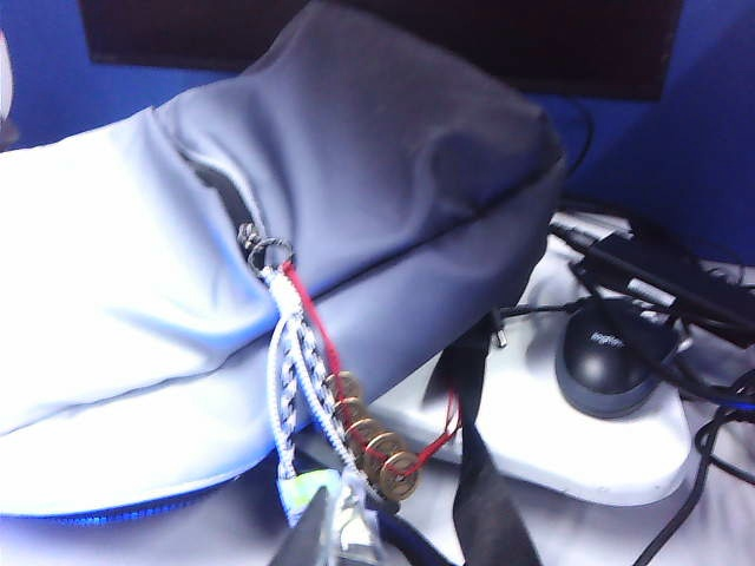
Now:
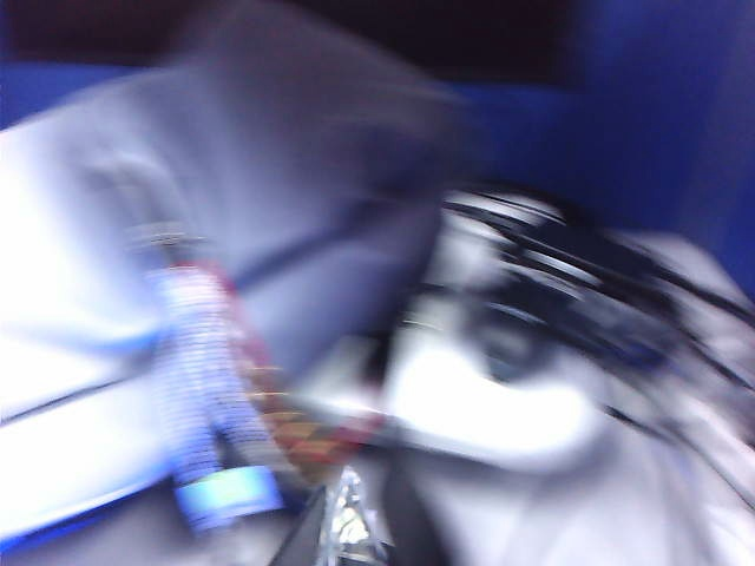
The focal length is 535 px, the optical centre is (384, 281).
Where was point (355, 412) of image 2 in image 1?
[429, 425]
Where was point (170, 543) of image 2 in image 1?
[240, 535]
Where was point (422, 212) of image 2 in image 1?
[518, 227]
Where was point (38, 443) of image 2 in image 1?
[129, 427]
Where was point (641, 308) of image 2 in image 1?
[736, 341]
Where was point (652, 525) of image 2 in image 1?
out of view
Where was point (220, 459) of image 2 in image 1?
[297, 459]
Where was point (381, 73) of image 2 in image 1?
[478, 83]
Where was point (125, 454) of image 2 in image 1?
[209, 445]
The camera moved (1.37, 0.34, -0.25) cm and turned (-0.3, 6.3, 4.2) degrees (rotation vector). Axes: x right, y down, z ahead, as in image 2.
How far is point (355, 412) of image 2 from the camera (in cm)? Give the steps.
Match in image 1: (429, 425)
Lens distortion: small
Without the rotation = (429, 425) rotated by (0.3, -6.3, -4.2) degrees = (380, 420)
Disparity in x = 380 - 355 = 25 px
Pixels from centre = 380 - 384 = -4 px
Depth = (focal length * move right - pixels from centre * move ahead) / disparity = (535 * 1.37 - (-4) * (-0.25)) / 25 = (732.95 - 1) / 25 = 731.95 / 25 = 29.3 cm
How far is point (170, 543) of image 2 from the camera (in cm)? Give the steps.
Match in image 1: (240, 535)
Lens distortion: small
Without the rotation = (240, 535) rotated by (0.3, -6.3, -4.2) degrees = (195, 553)
Disparity in x = 195 - 170 = 25 px
Pixels from centre = 195 - 384 = -189 px
Depth = (focal length * move right - pixels from centre * move ahead) / disparity = (535 * 1.37 - (-189) * (-0.25)) / 25 = (732.95 - 47.25) / 25 = 685.7 / 25 = 27.4 cm
